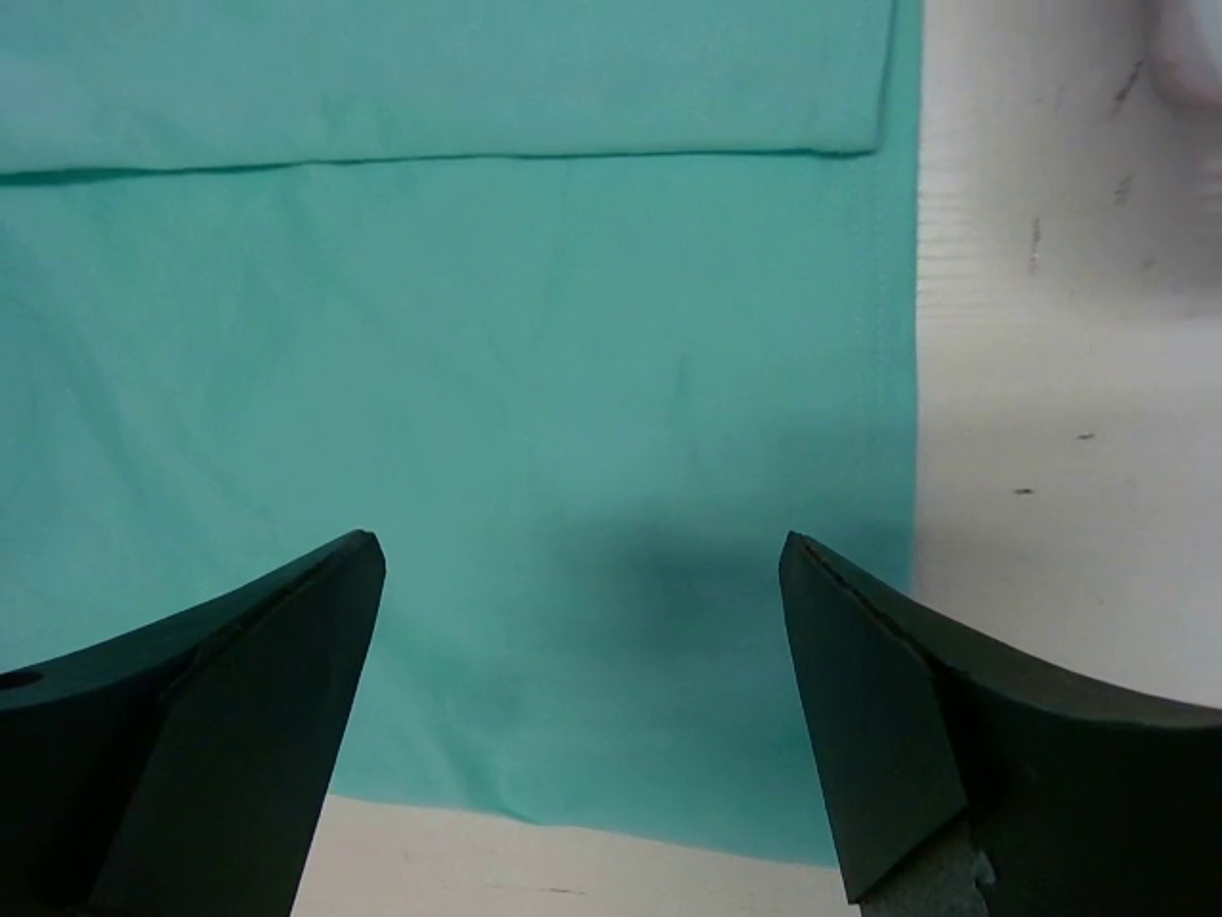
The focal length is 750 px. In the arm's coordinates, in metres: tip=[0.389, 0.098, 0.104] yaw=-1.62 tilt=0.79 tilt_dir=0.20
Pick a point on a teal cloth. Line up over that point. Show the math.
Teal cloth: at (583, 377)
Spot straight below the gripper: (660, 486)
Offset right in the picture ≈ -0.025 m
Offset up in the picture ≈ 0.034 m
Picture right, in the arm's axes = (cos(yaw), sin(yaw)) = (cos(-1.62), sin(-1.62)) = (-0.049, -0.999)
Picture up, in the arm's axes = (-sin(yaw), cos(yaw)) = (0.999, -0.049)
Move = offset right · picture right + offset up · picture up = -0.025 · (-0.049, -0.999) + 0.034 · (0.999, -0.049) = (0.035, 0.023) m
New position = tip + move = (0.389, 0.098) + (0.035, 0.023) = (0.424, 0.121) m
Distance to move = √(0.035² + 0.023²) = 0.042 m
Already lined up (within 0.02 m)? 0.042 ≥ 0.02, so no
